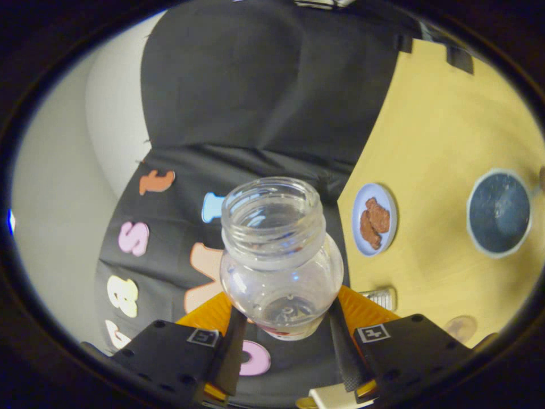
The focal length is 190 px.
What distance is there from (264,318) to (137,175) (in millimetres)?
1517

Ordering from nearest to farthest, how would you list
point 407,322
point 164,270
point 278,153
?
1. point 407,322
2. point 164,270
3. point 278,153

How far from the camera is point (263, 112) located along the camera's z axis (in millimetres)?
892

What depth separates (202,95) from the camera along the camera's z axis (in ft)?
2.785

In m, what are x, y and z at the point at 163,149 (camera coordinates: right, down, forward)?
(-0.909, -0.529, 1.293)

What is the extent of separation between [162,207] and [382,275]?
3.461 feet

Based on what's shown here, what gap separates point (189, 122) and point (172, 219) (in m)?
0.754

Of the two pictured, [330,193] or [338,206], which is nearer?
[338,206]

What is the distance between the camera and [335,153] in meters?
0.990

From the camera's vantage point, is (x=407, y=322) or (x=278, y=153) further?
(x=278, y=153)

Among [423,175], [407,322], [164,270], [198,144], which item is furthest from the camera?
[198,144]

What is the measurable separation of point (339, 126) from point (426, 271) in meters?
0.863

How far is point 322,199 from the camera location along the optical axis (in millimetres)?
852

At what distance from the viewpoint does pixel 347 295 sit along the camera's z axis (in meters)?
0.106

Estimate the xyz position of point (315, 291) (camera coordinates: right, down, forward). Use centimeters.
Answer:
(2.2, 5.2, 8.5)

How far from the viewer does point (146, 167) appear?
1189mm

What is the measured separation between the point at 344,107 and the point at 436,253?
81.8 cm

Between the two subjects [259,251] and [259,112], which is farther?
[259,112]

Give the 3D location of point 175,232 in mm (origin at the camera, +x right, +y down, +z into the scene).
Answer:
(-469, 145, 805)

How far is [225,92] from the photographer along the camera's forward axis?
0.809m

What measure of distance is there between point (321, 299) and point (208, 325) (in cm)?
6.6

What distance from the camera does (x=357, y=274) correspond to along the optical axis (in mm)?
486

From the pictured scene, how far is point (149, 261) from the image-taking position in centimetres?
70.6
